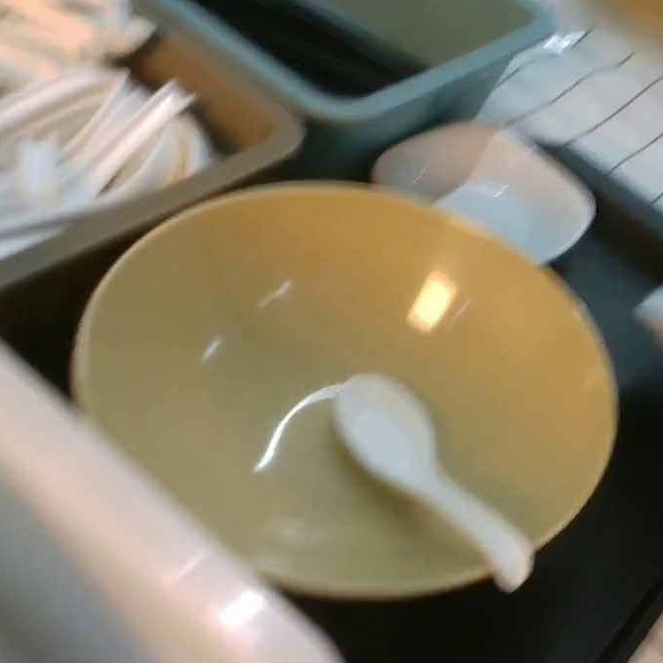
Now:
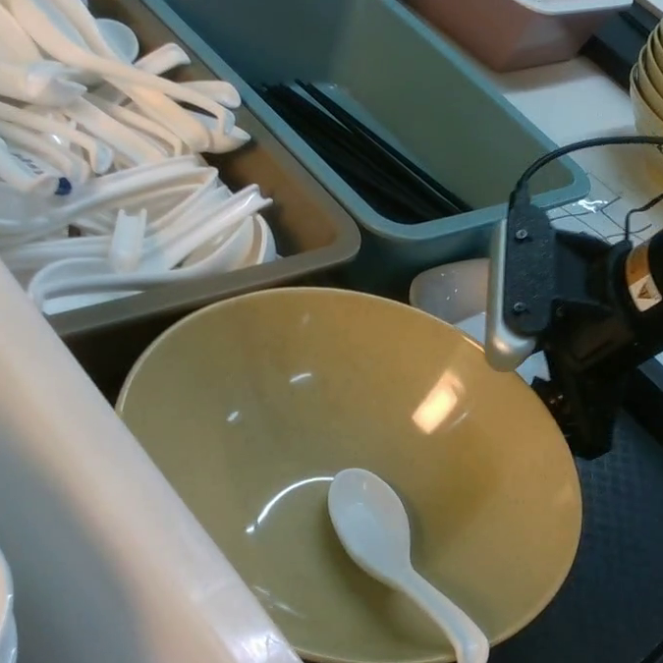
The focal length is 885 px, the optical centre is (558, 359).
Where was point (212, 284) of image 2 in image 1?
[147, 205]
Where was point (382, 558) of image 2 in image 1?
[404, 469]
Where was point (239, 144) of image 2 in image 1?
[142, 40]
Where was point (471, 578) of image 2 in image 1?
[503, 477]
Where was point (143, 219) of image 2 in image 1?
[54, 144]
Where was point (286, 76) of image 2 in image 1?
out of view
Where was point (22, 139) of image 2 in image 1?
out of view
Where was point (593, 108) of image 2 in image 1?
out of view
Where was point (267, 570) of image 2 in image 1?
[281, 508]
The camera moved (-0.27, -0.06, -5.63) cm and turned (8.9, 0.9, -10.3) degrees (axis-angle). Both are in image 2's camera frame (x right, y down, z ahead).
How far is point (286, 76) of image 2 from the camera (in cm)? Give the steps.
Match in image 1: out of view, so can't triangulate
Estimated depth ≈ 83.4 cm
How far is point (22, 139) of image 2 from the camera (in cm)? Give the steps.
Match in image 1: out of view, so can't triangulate
Estimated depth ≈ 47.9 cm
